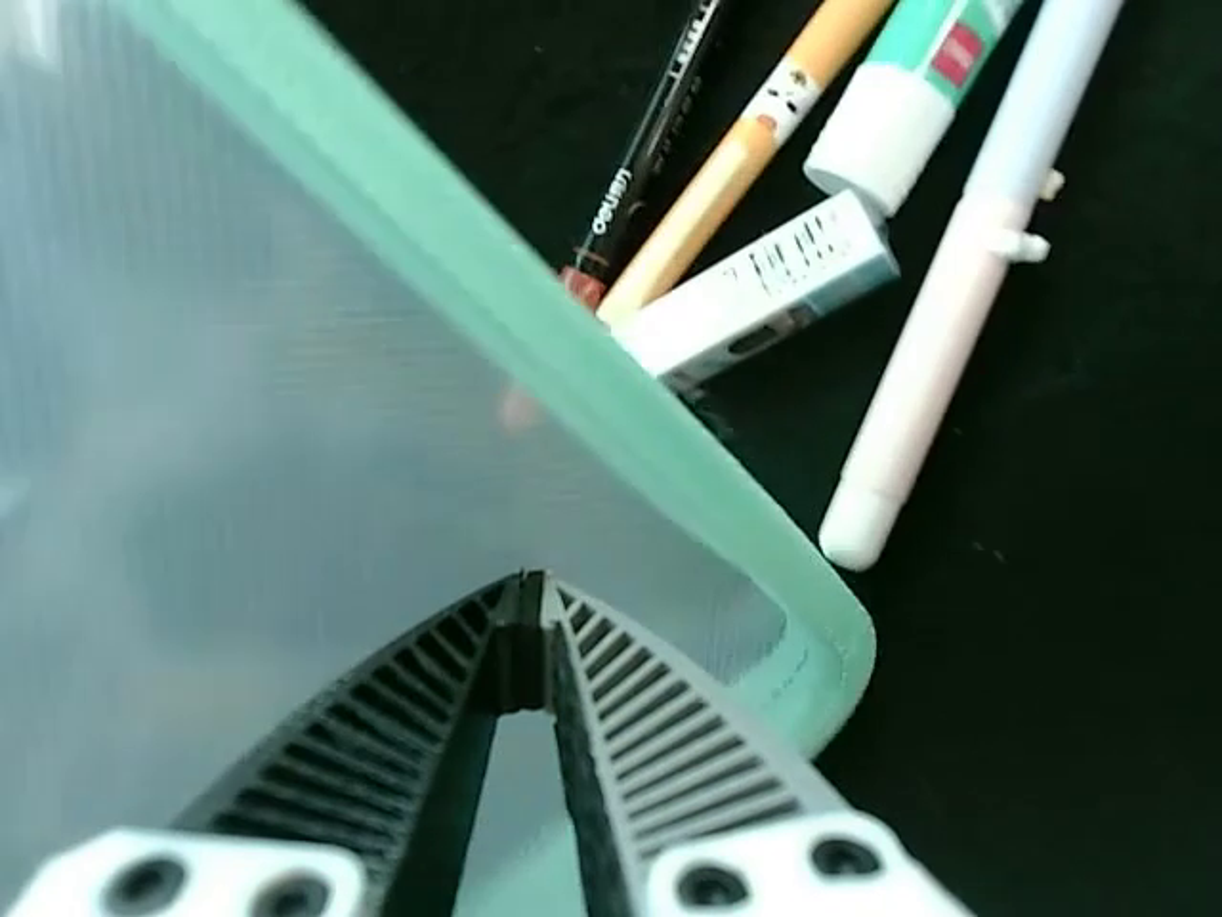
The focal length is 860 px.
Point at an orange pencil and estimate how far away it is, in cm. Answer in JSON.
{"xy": [694, 234], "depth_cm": 18.4}
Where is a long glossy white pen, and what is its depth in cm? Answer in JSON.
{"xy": [986, 237], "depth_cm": 15.3}
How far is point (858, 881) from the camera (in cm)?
7.3
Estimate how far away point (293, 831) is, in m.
0.081
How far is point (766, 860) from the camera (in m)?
0.074
